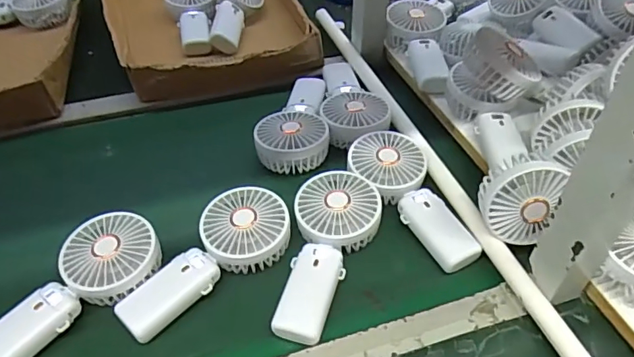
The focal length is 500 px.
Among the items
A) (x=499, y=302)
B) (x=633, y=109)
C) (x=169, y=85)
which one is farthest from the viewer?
(x=169, y=85)

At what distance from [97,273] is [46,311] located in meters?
0.052

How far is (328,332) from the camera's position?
1.500 feet

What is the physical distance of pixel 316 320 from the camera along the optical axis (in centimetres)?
44.6

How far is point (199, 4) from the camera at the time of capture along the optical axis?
817mm

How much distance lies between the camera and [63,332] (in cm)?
44.5

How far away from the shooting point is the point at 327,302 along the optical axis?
462 mm

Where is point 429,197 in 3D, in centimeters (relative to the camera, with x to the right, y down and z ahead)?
(12.0, 2.0, 53.9)

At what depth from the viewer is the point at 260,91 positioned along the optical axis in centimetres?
74.5

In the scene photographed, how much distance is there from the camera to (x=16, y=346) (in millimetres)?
420

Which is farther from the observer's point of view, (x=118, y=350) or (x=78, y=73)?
(x=78, y=73)

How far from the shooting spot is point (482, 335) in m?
0.444

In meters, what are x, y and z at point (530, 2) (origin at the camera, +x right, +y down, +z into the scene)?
(0.296, -0.244, 0.700)

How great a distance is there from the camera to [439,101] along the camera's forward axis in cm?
65.2

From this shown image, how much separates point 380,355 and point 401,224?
5.84 inches

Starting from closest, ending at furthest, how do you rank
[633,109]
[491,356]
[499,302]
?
[633,109] → [491,356] → [499,302]

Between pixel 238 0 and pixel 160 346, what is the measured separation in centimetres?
56.2

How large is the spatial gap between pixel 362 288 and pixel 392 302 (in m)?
0.032

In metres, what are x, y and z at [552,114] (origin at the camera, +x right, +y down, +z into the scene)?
(0.244, -0.066, 0.522)

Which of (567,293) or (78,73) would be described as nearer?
(567,293)

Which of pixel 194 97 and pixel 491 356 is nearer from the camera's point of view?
pixel 491 356

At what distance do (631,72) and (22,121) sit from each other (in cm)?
67.2

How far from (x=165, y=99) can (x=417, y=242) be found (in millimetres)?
392
